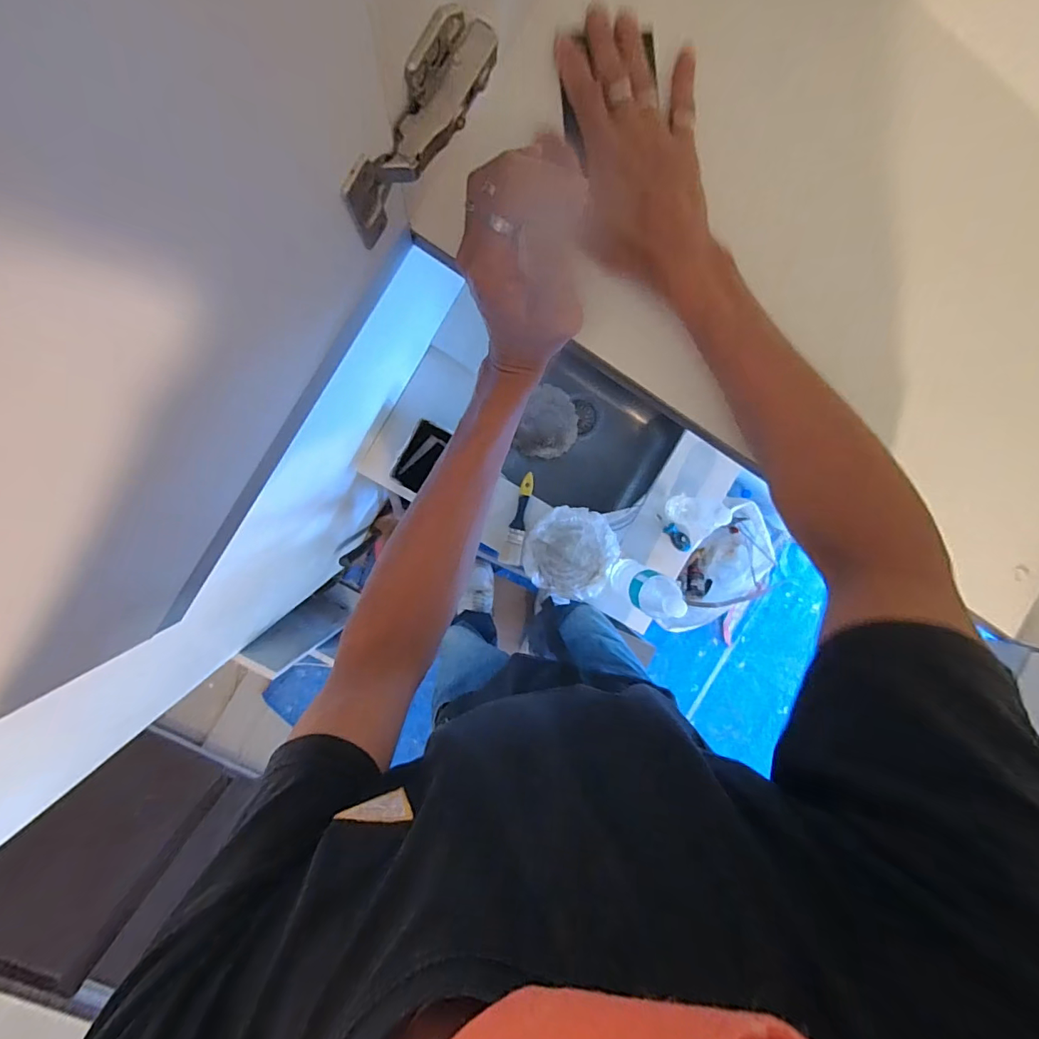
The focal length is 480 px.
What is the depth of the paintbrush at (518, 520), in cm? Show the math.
Opposite edges: (528, 471), (511, 565)
True size parallel to the image plane ≈ 19.0 cm
Size in the image = sqrt((528 - 511)^2 + (565 - 471)^2) = 96 px
Depth = focal length * true size / size in the image = 480 * 19.0 / 96 = 95.0 cm
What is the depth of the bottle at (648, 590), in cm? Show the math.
Opposite edges: (610, 573), (687, 610)
True size parallel to the image plane ≈ 15.7 cm
Size in the image = sqrt((687 - 610)^2 + (610 - 573)^2) = 85 px
Depth = focal length * true size / size in the image = 480 * 15.7 / 85 = 88.7 cm
